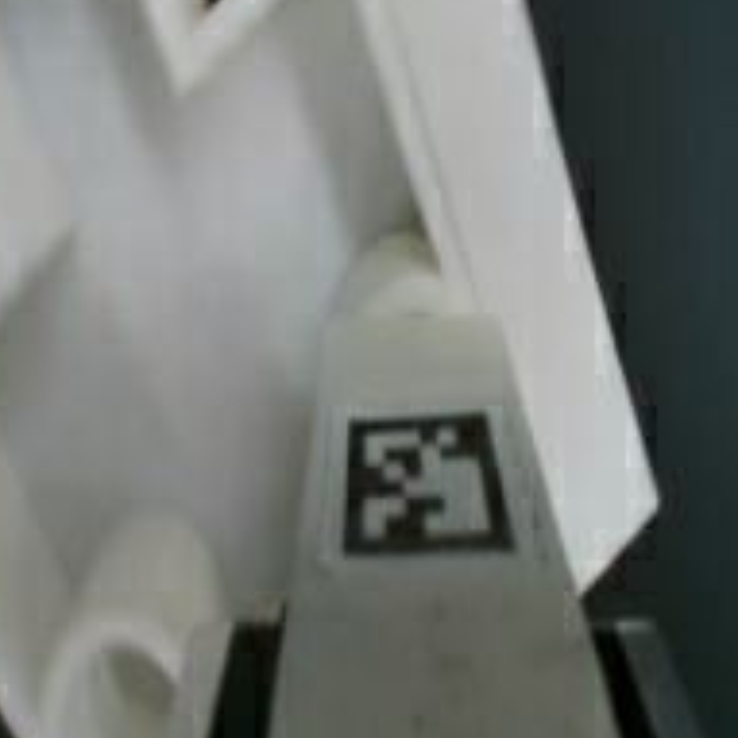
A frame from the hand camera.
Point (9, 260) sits 11.0cm from the camera.
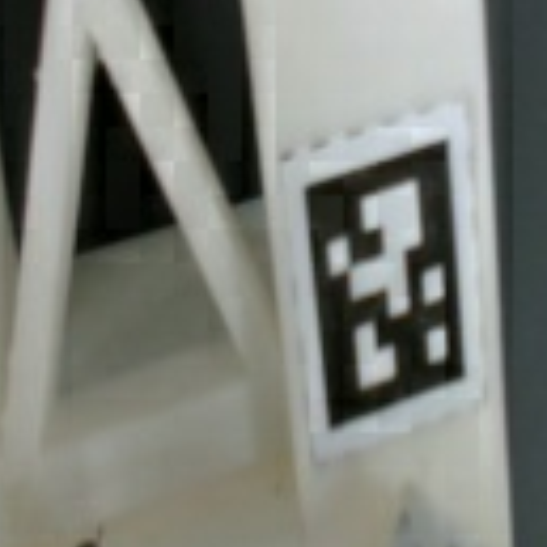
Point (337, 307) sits 8.9cm from the camera.
